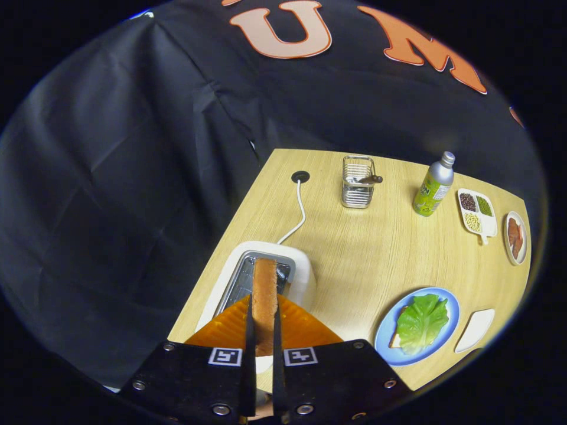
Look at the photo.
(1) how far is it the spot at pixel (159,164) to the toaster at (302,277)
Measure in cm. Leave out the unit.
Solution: 68.4
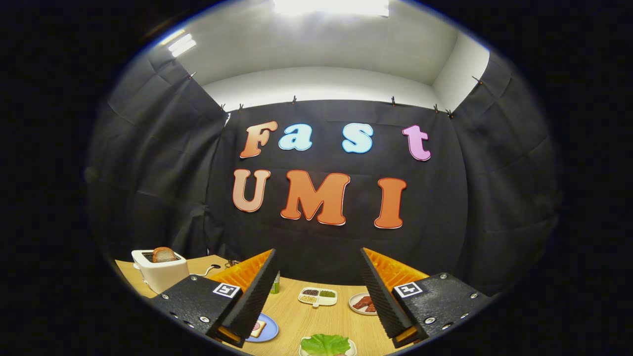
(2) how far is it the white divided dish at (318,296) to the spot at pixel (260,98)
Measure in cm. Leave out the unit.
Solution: 215.6
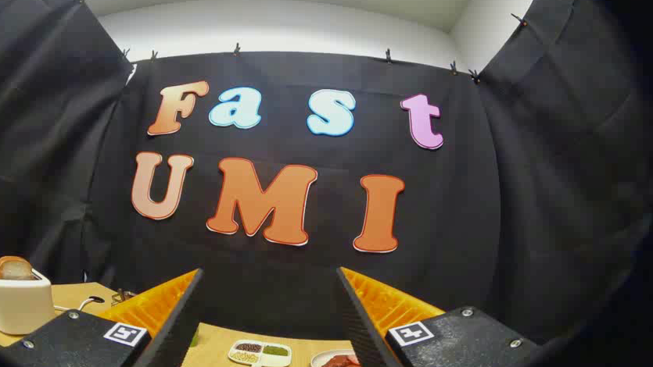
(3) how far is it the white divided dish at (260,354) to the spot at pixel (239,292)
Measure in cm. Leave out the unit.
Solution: 32.5
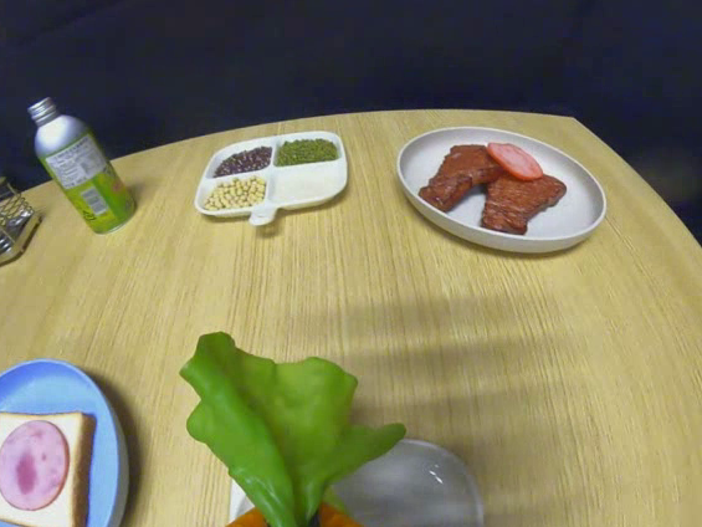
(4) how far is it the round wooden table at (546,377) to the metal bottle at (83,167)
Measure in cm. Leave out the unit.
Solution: 46.3
